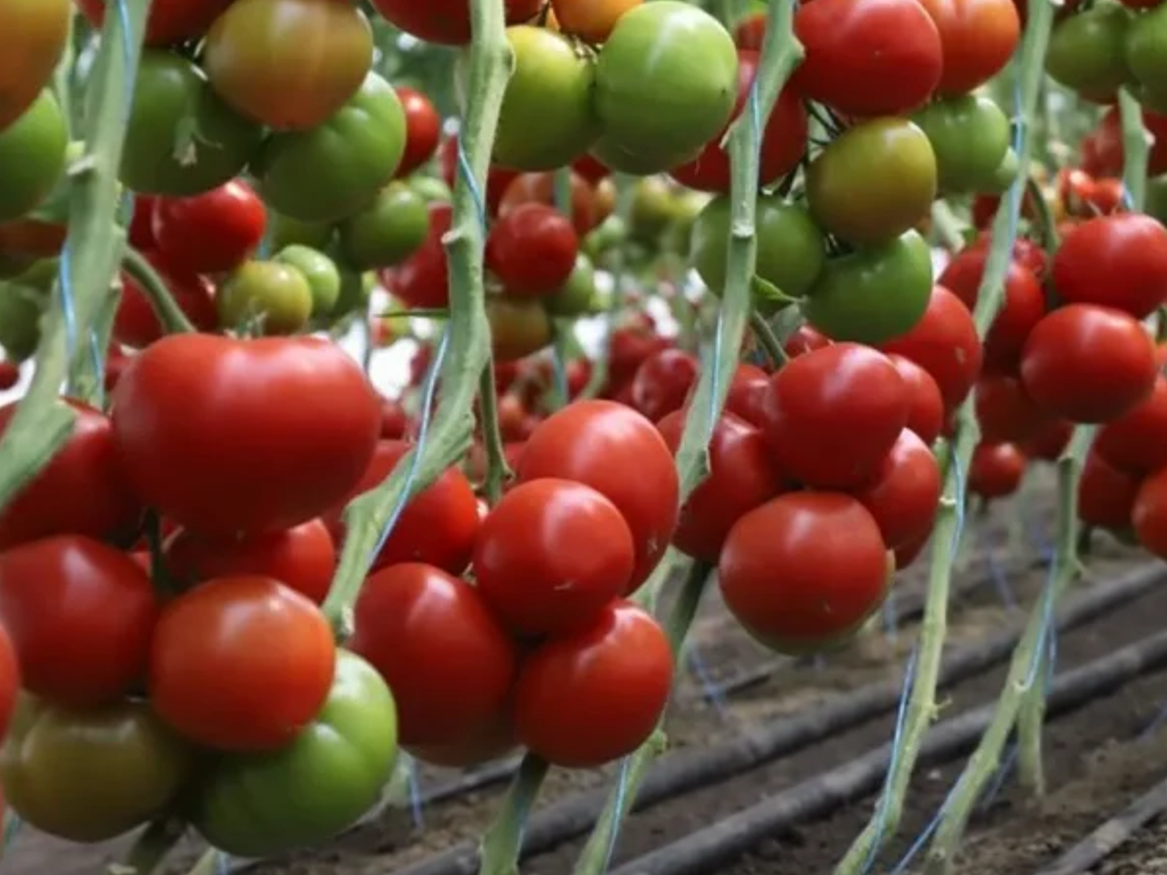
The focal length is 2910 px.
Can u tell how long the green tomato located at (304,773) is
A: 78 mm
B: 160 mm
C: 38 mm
A
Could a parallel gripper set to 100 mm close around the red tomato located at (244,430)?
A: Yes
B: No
A
